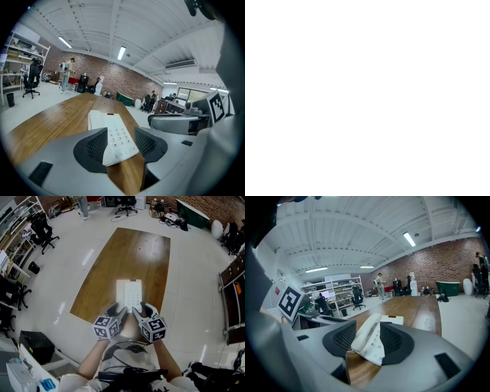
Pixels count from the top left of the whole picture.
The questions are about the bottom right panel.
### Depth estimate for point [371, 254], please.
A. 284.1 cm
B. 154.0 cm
A. 284.1 cm

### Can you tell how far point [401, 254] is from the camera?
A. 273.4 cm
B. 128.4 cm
A. 273.4 cm

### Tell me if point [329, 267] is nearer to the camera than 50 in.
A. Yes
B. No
B. No

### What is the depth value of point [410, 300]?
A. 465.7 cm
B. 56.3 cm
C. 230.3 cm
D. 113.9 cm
B. 56.3 cm

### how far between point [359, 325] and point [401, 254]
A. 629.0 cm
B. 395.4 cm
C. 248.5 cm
B. 395.4 cm

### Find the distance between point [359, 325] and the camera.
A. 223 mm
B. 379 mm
B. 379 mm

